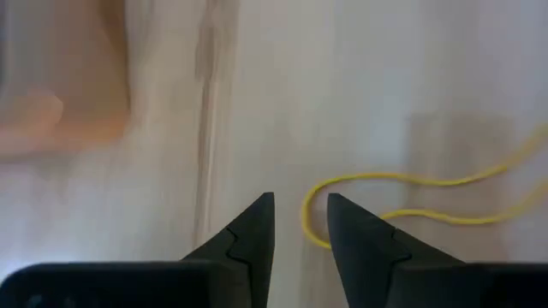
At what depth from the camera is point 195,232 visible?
0.137m

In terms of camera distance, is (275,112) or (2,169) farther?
(2,169)

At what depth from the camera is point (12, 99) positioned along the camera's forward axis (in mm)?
98

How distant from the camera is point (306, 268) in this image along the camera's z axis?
12.5cm

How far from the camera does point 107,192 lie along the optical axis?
150mm

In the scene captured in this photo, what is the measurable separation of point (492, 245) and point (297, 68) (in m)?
0.114

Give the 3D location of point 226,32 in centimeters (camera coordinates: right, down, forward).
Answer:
(-2.6, -6.5, 14.5)

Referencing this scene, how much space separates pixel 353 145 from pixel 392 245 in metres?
0.067

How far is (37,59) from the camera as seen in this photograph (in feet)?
0.350

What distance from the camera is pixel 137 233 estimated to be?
144 millimetres

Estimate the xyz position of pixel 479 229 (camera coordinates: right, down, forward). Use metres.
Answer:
(0.084, 0.030, 0.113)

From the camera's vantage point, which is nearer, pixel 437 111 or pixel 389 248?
pixel 389 248

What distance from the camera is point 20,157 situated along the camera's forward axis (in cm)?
16.2

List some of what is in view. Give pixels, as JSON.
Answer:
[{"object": "yellow rubber band", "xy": [401, 176]}]

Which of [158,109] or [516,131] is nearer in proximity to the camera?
[516,131]

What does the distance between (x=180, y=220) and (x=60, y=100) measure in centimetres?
7.4

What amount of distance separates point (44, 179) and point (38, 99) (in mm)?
80

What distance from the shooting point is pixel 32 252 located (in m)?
0.155
